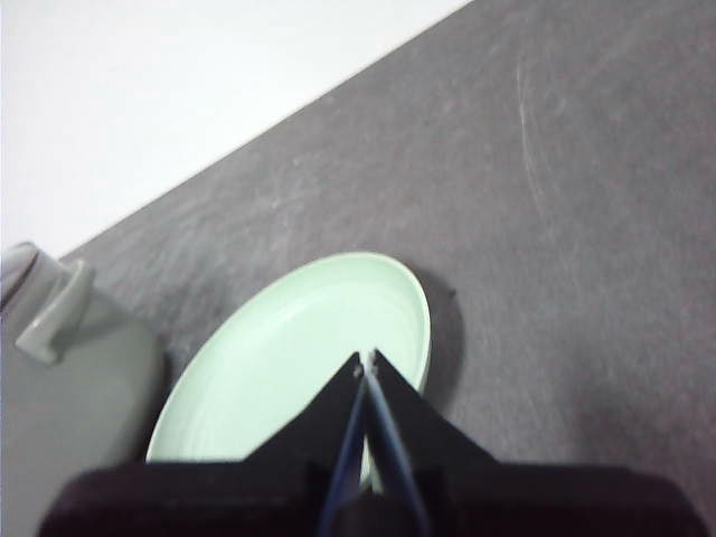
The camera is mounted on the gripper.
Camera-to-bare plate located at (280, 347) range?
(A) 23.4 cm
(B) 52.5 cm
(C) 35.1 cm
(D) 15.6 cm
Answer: (C)
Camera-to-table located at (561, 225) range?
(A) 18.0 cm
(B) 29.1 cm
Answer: (B)
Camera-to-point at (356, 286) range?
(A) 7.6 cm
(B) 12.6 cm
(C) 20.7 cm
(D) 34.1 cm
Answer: (D)
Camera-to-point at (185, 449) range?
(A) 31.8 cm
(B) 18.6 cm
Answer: (A)
